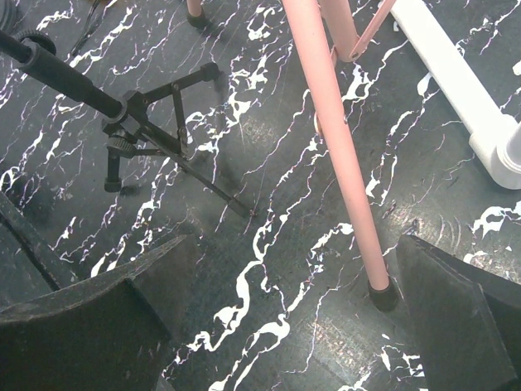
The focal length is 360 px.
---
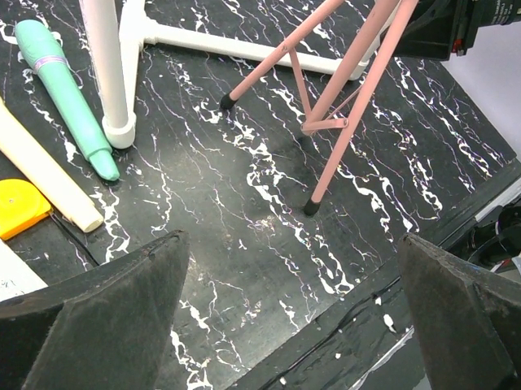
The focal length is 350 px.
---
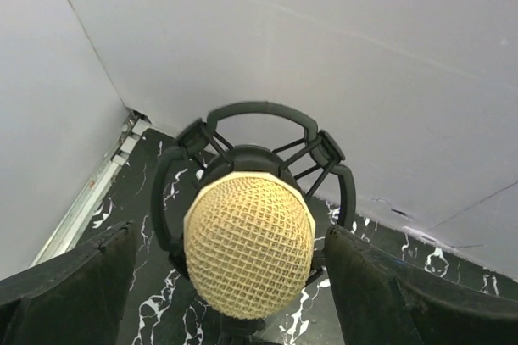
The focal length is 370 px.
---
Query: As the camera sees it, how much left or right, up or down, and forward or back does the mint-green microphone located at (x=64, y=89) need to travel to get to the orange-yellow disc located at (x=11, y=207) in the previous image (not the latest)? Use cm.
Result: left: 2.0 / down: 14.4 / back: 5.5
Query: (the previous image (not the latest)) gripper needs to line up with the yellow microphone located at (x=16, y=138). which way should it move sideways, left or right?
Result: left
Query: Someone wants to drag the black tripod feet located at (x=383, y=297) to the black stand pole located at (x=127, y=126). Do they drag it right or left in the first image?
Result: left
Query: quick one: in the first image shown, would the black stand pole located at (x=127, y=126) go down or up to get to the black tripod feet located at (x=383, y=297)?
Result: down
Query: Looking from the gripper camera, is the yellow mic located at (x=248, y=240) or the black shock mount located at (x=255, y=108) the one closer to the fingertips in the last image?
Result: yellow mic
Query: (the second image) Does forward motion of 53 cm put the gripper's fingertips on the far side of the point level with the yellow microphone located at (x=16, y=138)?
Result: Yes.
